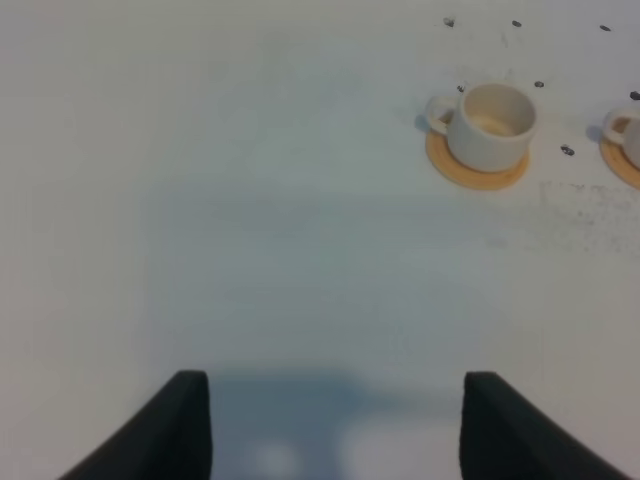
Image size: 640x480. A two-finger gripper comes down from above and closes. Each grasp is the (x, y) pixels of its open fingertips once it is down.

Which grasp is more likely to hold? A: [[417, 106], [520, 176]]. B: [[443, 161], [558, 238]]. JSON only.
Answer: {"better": "A", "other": "slips"}

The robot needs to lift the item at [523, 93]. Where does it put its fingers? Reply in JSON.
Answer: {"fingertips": [[409, 127], [539, 151]]}

